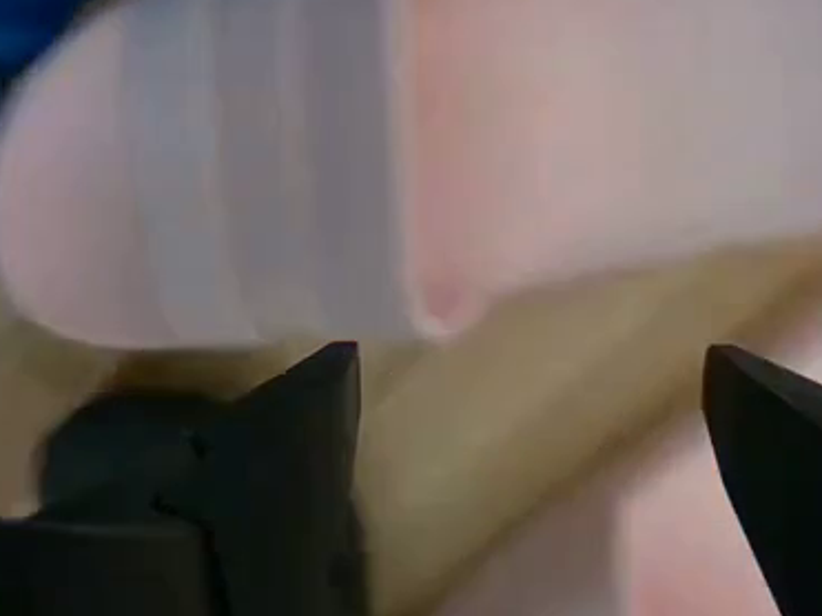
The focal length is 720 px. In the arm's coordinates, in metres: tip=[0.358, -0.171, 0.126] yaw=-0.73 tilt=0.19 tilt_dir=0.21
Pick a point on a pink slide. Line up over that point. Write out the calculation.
Pink slide: pixel (444, 142)
Where the gripper would land: (461, 239)
Gap right in the picture ≈ -0.005 m
Gap up in the picture ≈ 0.030 m
Picture right, in the arm's axes = (cos(yaw), sin(yaw)) = (cos(-0.73), sin(-0.73)) = (0.745, -0.667)
Picture up, in the arm's axes = (-sin(yaw), cos(yaw)) = (0.667, 0.745)
Move = gap right × picture right + gap up × picture up = -0.005 × (0.745, -0.667) + 0.030 × (0.667, 0.745) = (0.016, 0.026) m
Target = tip + move = (0.358, -0.171) + (0.016, 0.026) = (0.374, -0.145) m
Distance to move = √(0.016² + 0.026²) = 0.031 m
Lined up before moving (within 0.02 m)? 0.031 ≥ 0.02, so no
